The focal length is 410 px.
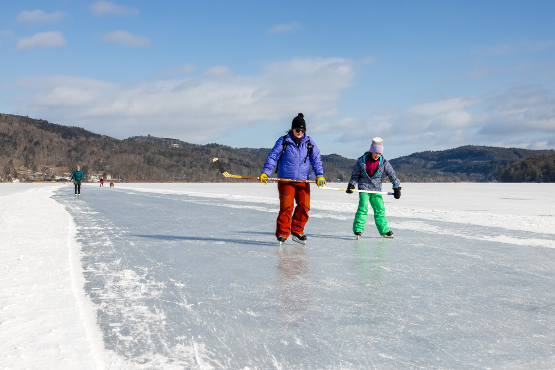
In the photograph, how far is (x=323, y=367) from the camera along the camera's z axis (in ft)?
7.06

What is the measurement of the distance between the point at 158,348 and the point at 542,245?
6108 millimetres

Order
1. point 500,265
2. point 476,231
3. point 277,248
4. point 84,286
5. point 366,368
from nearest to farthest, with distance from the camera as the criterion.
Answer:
1. point 366,368
2. point 84,286
3. point 500,265
4. point 277,248
5. point 476,231

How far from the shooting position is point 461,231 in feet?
25.9

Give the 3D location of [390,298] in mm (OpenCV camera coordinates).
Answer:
(941, 941, 3432)

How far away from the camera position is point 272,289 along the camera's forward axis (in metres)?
3.70

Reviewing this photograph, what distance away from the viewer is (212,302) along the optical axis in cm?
326

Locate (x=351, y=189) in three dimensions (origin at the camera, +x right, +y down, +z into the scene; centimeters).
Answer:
(116, 7, 648)

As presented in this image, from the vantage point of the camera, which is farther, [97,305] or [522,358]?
[97,305]

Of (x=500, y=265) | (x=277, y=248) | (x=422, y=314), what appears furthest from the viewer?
(x=277, y=248)

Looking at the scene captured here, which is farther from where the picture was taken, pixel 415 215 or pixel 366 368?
pixel 415 215

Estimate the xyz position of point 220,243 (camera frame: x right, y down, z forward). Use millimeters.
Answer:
(-879, 901, 6340)

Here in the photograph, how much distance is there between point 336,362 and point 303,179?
4001 millimetres

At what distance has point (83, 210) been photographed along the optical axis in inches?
484

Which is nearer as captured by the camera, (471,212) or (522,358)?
(522,358)

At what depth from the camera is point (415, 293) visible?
358cm

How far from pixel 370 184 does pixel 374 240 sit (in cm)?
92

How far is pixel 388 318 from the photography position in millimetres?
2926

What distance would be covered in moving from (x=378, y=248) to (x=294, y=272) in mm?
2032

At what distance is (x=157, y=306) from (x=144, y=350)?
0.84 meters

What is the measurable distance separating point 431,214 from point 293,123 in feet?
23.1

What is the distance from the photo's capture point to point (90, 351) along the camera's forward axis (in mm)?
2281

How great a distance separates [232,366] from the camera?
7.07 ft
